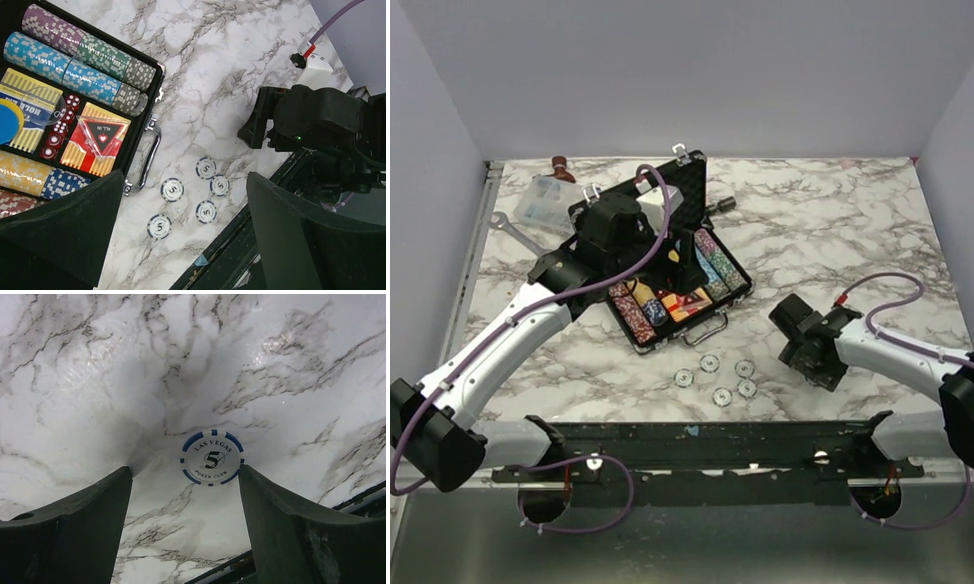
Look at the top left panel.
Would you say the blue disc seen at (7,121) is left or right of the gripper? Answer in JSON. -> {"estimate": "left"}
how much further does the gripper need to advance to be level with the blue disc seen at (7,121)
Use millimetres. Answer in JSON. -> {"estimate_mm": 122}
